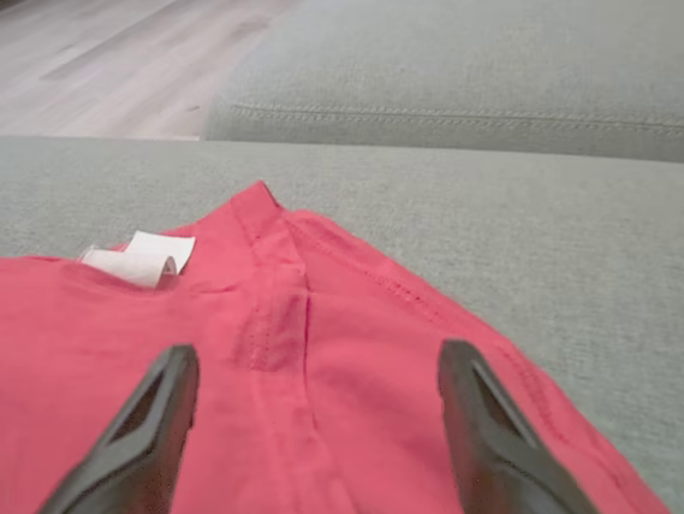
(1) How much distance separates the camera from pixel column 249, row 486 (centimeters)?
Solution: About 13.6 centimeters.
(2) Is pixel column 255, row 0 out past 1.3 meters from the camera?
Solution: Yes.
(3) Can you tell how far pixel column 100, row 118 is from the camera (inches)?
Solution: Close to 56.3 inches.
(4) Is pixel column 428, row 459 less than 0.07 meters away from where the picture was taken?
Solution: No.
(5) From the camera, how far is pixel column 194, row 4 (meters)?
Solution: Looks like 2.299 meters.
